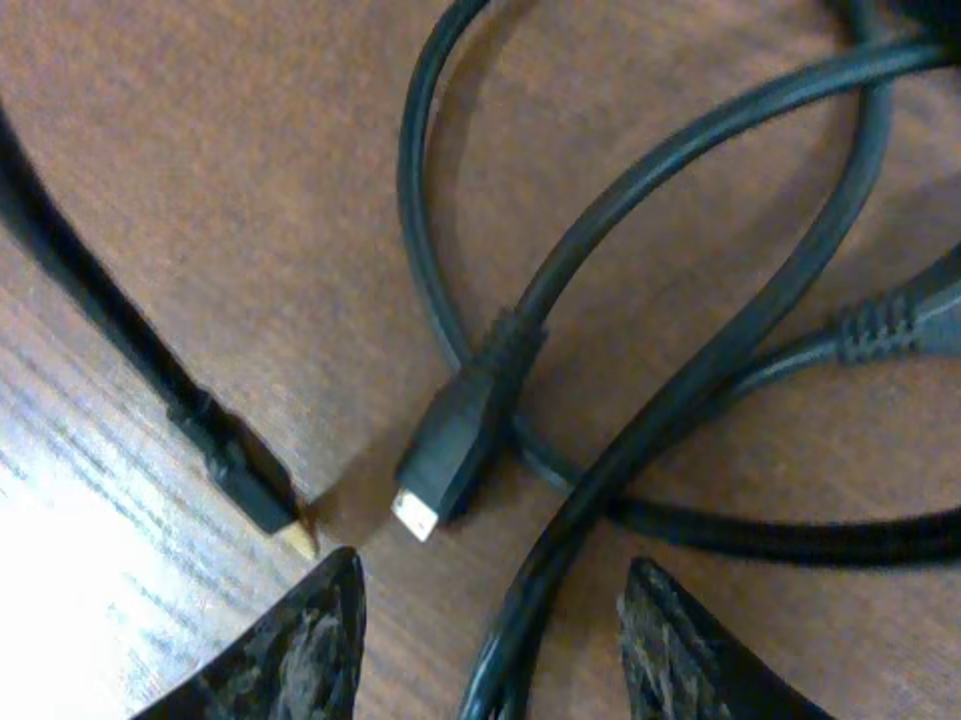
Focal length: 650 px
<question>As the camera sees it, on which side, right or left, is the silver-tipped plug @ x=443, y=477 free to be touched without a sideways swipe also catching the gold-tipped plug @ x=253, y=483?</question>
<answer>Right</answer>
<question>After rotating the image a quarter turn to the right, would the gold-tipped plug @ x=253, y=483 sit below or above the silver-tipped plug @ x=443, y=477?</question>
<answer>Above</answer>
